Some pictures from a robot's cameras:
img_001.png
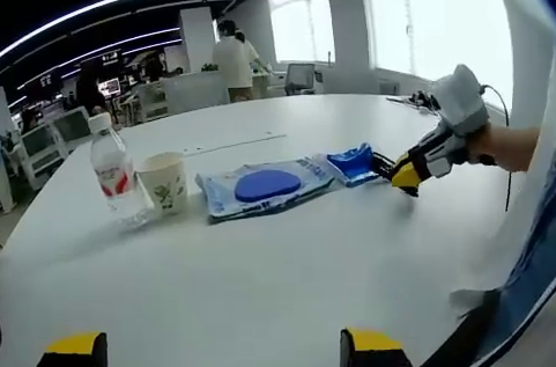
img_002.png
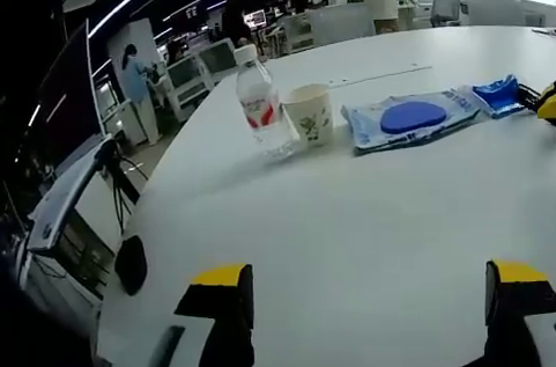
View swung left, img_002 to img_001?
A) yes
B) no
B)
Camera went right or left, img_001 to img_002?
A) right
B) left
B)
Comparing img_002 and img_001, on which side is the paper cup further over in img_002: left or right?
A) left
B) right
B)
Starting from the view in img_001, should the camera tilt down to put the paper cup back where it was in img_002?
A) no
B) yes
B)
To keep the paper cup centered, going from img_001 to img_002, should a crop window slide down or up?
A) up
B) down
A)
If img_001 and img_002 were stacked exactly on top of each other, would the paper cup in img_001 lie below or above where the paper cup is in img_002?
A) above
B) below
B)
